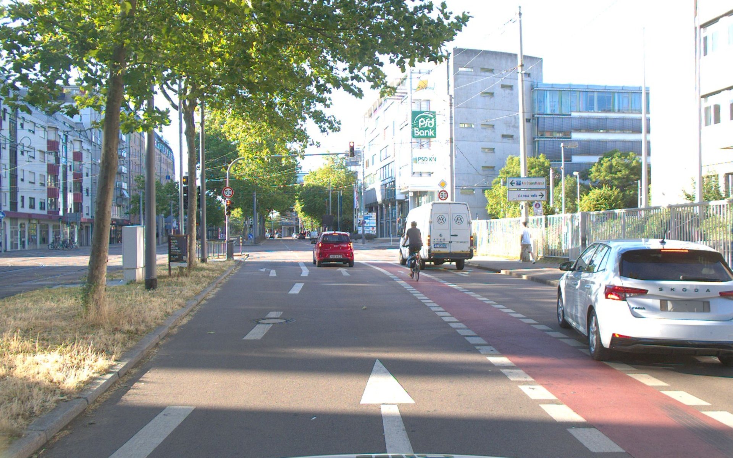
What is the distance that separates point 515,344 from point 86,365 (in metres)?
5.25

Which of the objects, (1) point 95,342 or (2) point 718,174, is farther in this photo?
(2) point 718,174

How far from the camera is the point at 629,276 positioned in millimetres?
6947

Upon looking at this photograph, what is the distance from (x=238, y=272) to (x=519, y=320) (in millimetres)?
13985

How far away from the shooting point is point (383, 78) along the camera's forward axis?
38.9ft

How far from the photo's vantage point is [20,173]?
66873mm

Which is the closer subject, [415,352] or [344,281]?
[415,352]

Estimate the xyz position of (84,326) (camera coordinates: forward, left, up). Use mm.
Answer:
(8323, 3881, -1308)

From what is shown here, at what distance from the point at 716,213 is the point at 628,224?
5132 millimetres

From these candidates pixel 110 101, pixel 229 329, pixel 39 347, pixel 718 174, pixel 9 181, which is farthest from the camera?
pixel 9 181

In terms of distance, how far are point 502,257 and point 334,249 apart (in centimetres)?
987

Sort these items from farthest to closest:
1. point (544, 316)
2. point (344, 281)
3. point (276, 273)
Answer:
point (276, 273) → point (344, 281) → point (544, 316)

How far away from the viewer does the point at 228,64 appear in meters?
8.98

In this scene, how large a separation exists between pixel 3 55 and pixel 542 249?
963 inches

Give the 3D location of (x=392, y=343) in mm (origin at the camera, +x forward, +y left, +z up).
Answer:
(8289, -268, -1517)

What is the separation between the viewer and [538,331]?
9.41 m

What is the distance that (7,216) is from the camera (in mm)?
58852

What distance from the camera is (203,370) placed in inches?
261

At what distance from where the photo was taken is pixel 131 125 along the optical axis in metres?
11.3

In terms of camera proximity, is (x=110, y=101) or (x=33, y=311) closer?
(x=33, y=311)

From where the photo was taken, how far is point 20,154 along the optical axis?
6705 cm

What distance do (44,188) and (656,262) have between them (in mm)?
80095

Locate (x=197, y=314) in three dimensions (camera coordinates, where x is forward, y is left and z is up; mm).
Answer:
(11238, 3194, -1546)
